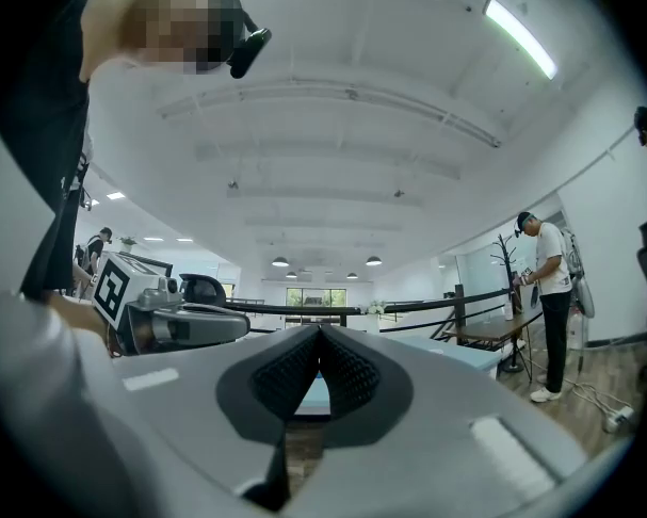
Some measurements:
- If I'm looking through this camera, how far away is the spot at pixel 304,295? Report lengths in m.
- Approximately 6.74 metres
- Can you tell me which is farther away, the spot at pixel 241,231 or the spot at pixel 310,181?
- The spot at pixel 241,231
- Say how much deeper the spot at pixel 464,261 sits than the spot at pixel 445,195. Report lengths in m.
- Approximately 1.02 metres
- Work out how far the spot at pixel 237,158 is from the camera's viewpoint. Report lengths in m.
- Approximately 2.60 metres
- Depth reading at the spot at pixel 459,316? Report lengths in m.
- Approximately 1.52 metres
